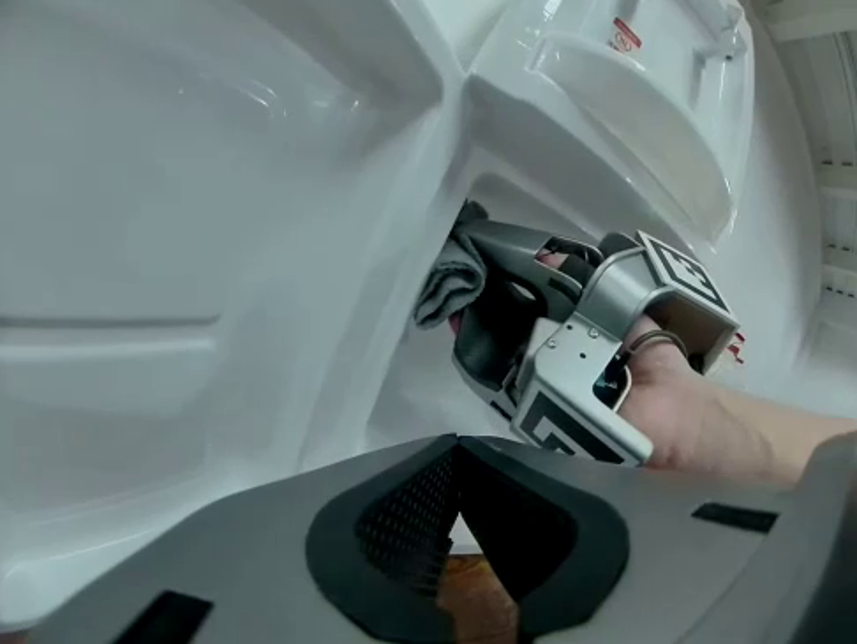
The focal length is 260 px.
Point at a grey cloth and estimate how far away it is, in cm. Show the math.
Position in the image: (455, 277)
Opposite edges: (435, 259), (484, 284)
Span in the image = √((484 − 435)² + (284 − 259)²) = 55 px
Actual span ≈ 3.6 cm
Depth = focal length × actual span ÷ span in the image = 260 × 3.6 ÷ 55 = 17.0 cm
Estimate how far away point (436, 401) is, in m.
0.37
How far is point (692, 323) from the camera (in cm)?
12.3
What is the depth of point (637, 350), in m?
0.12
